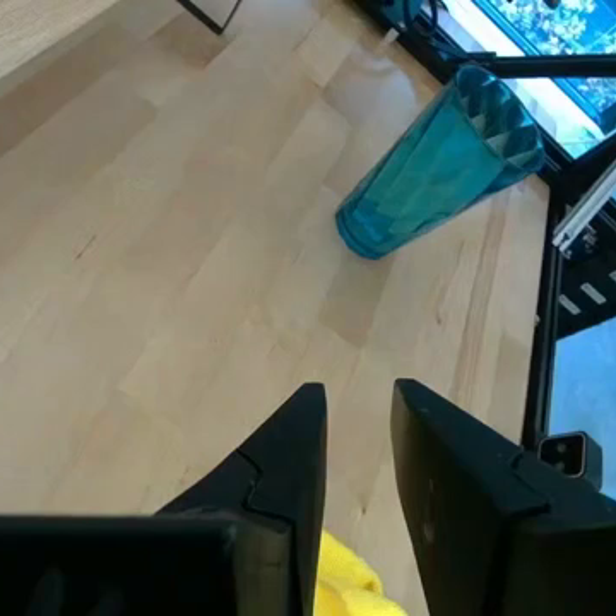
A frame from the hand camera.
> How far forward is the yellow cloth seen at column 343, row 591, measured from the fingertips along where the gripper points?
6.1 in
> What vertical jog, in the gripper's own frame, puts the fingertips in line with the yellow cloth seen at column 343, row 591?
8.3 in down
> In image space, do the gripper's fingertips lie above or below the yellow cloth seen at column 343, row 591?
above
